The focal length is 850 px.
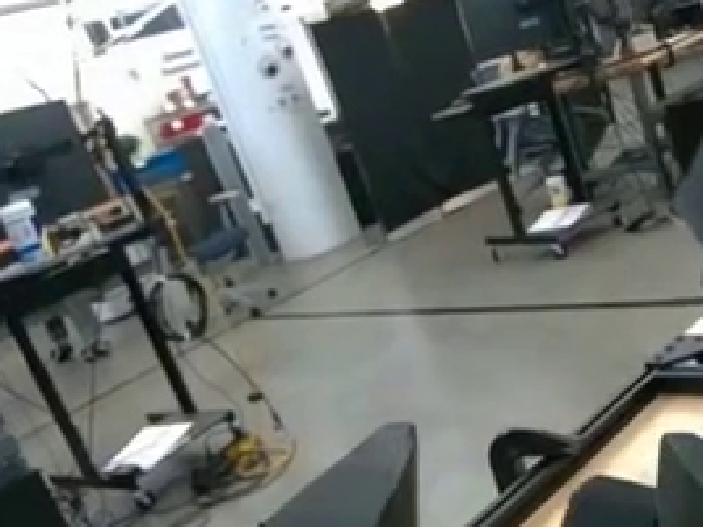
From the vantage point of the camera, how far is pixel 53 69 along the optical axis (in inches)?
207.63

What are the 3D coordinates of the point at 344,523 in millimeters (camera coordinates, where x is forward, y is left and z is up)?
(76, 0, -24)

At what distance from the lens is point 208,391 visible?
12.454 feet

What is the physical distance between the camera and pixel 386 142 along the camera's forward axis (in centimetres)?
478.6

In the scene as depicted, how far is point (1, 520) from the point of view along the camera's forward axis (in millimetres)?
2396

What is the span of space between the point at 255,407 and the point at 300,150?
7.775 ft

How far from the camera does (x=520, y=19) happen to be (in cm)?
405.0

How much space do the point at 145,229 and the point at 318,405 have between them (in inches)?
35.57

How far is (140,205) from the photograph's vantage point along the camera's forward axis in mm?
3256

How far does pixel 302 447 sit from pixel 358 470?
295.7 centimetres

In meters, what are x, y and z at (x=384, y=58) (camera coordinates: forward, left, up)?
(4.705, -0.196, 1.103)

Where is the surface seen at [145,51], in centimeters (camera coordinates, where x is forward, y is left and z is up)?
(545.1, 121.6, 127.6)

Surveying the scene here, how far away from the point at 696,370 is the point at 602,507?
456 mm

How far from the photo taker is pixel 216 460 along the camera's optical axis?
3.160 m

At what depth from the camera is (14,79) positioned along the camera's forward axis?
5.138 metres

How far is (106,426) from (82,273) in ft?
3.103

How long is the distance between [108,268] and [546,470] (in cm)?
272.4

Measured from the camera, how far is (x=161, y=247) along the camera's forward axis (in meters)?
3.522
